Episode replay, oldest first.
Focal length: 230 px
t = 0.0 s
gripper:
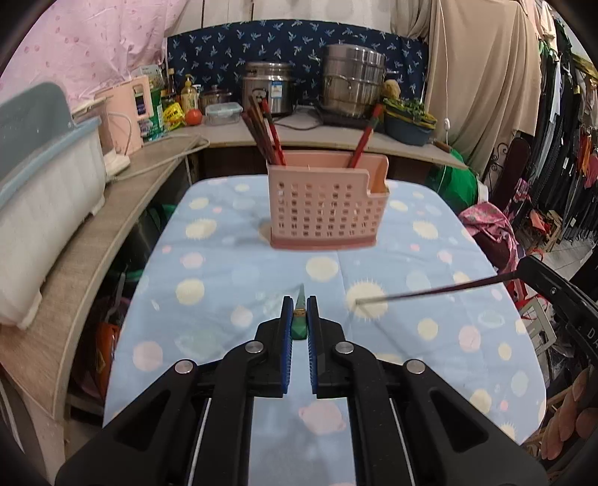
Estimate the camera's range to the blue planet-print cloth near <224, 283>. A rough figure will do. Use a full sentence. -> The range from the camera to the blue planet-print cloth near <224, 283> is 32 centimeters.
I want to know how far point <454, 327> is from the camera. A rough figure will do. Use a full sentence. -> Point <454, 327> appears at a camera distance of 27 centimeters.
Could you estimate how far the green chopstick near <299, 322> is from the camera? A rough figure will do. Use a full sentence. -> Judging by eye, the green chopstick near <299, 322> is 12 centimeters from the camera.
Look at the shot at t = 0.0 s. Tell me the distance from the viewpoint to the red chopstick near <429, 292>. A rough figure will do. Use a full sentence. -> The red chopstick near <429, 292> sits 31 centimeters from the camera.
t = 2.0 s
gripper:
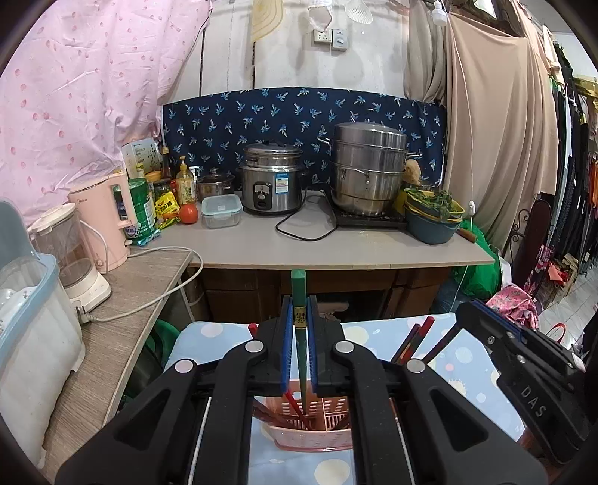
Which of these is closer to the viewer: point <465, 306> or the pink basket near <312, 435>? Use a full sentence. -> Between point <465, 306> and the pink basket near <312, 435>, the one more in the foreground is point <465, 306>.
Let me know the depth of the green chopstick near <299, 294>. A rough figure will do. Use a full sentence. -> The distance from the camera to the green chopstick near <299, 294> is 11 centimeters.
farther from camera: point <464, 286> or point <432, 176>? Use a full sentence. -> Checking point <464, 286> against point <432, 176>, the farther from the camera turns out to be point <432, 176>.
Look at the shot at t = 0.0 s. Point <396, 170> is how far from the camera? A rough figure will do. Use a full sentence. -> The depth at point <396, 170> is 89 centimeters.
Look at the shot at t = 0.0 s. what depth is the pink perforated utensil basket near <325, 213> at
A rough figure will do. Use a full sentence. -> The z-distance from the camera to the pink perforated utensil basket near <325, 213> is 33 centimeters.
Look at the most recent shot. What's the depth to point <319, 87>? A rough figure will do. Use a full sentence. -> From where the picture was taken, point <319, 87> is about 96 centimeters away.
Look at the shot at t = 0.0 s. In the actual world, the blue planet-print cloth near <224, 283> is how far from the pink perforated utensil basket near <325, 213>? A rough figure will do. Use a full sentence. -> A straight line from the blue planet-print cloth near <224, 283> to the pink perforated utensil basket near <325, 213> would be 18 centimeters long.
